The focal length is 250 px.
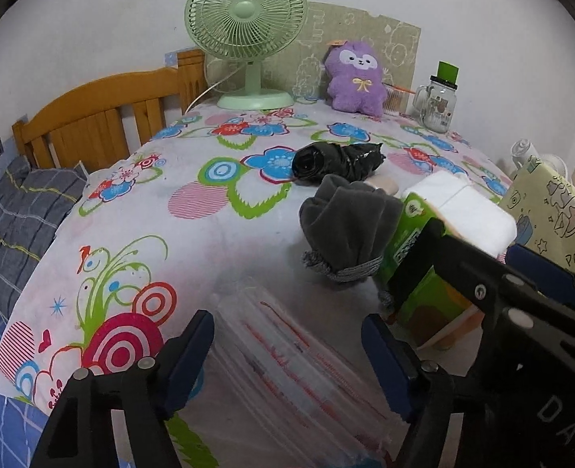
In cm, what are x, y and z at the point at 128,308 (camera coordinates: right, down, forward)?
(-9.8, 4.4, 12.3)

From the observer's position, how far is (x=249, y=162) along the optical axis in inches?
10.32

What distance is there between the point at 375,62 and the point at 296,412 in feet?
2.111

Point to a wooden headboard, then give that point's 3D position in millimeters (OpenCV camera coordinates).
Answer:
(96, 117), at (-607, -386, 543)

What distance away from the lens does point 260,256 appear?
162 mm

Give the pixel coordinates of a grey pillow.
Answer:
(23, 218)

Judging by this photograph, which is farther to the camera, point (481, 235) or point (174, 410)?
point (481, 235)

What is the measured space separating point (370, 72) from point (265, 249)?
509 mm

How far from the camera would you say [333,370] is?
108 millimetres

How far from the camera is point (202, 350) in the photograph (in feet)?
0.303

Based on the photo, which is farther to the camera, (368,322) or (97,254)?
(97,254)

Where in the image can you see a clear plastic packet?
[292, 370]

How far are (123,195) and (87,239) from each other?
66 millimetres

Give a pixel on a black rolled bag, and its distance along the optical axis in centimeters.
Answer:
[335, 161], 20.5 centimeters

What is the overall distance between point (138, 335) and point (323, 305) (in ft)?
0.356

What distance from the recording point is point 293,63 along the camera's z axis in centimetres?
52.9

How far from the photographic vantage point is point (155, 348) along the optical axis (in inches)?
4.23

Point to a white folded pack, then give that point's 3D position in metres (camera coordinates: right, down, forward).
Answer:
(463, 206), at (0.126, -0.022, 0.144)

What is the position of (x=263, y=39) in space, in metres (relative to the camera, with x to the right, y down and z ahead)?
(-0.041, -0.346, 0.334)

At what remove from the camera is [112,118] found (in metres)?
0.562

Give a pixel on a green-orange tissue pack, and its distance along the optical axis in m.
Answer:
[438,304], 0.100 m

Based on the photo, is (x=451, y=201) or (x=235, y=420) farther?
(x=451, y=201)

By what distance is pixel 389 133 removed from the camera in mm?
401
